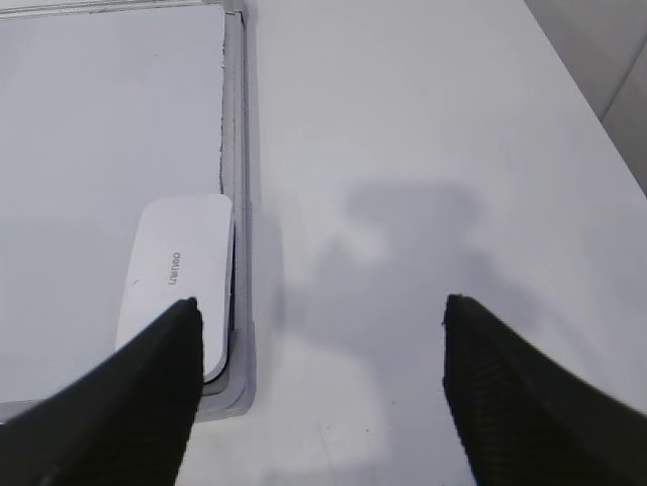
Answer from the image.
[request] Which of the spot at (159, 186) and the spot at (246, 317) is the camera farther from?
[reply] Of the spot at (159, 186) and the spot at (246, 317), the one with the larger depth is the spot at (159, 186).
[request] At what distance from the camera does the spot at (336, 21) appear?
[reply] The spot at (336, 21) lies at roughly 0.497 m from the camera.
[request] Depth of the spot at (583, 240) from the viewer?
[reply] Seen from the camera, the spot at (583, 240) lies at a depth of 0.336 m.
